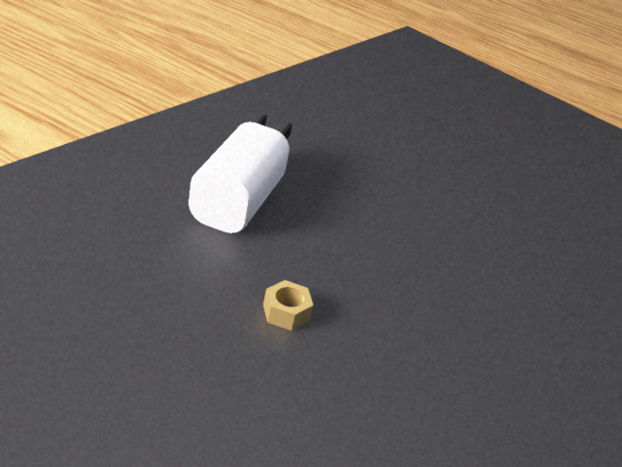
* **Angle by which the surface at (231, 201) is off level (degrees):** 90 deg
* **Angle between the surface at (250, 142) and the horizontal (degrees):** 0 deg
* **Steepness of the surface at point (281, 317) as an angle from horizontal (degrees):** 90 deg
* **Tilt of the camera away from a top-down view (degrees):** 53 deg
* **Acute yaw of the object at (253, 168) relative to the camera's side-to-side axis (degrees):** 71 deg
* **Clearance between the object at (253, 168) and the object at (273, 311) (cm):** 3.6 cm
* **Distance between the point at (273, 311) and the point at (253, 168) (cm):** 6.6 cm
